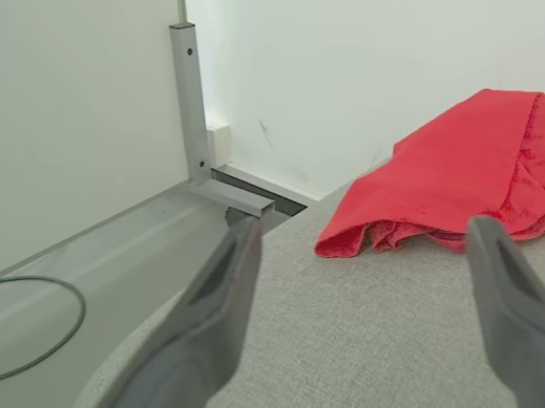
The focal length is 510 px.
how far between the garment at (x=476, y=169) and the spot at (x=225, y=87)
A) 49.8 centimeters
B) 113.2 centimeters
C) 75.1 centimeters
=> C
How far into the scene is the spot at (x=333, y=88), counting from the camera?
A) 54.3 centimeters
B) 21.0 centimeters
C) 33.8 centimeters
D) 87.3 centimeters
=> D
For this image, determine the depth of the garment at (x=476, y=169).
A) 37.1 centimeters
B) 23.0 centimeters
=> A
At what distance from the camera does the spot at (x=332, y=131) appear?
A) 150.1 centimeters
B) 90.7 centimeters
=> B
